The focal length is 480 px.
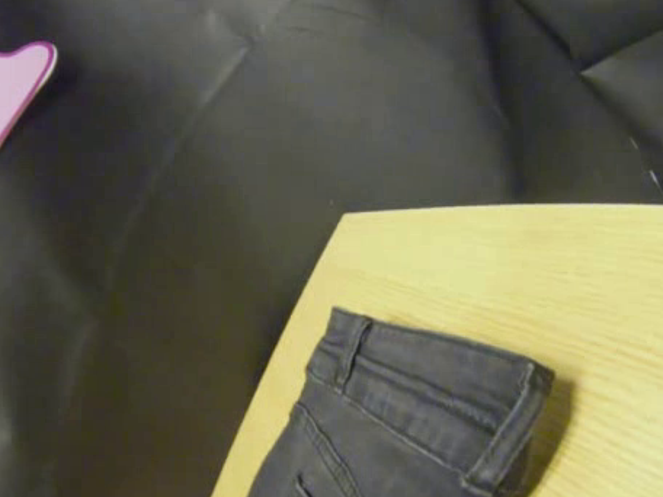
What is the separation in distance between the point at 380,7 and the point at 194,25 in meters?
0.202

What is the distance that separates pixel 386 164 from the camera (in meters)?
0.508

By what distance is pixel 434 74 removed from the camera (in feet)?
1.579

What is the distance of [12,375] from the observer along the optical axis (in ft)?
1.223

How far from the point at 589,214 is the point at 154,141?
40.3cm

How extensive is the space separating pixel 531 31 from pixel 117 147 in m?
0.513

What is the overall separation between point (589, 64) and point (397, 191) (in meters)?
0.363

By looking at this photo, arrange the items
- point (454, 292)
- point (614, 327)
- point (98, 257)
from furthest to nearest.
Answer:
point (98, 257), point (454, 292), point (614, 327)

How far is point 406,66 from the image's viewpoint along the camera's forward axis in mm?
478

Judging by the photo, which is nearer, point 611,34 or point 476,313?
point 476,313

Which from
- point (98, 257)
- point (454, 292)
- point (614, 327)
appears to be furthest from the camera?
point (98, 257)

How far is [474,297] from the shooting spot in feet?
0.807

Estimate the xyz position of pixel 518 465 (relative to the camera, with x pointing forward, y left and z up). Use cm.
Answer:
(13.0, -6.2, -8.2)

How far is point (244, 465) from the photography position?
1.393 feet

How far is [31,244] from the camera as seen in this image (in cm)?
38.6

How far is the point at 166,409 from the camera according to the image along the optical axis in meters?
0.455

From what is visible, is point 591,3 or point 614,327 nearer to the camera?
point 614,327

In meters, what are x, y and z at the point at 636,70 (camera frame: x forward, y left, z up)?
(0.503, -0.395, 0.310)

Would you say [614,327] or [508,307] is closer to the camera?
[614,327]

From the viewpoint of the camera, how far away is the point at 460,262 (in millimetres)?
278

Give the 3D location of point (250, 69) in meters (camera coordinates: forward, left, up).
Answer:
(0.471, 0.093, 0.225)

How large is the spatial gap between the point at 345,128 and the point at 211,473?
47.3cm

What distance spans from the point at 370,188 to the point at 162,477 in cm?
44.4
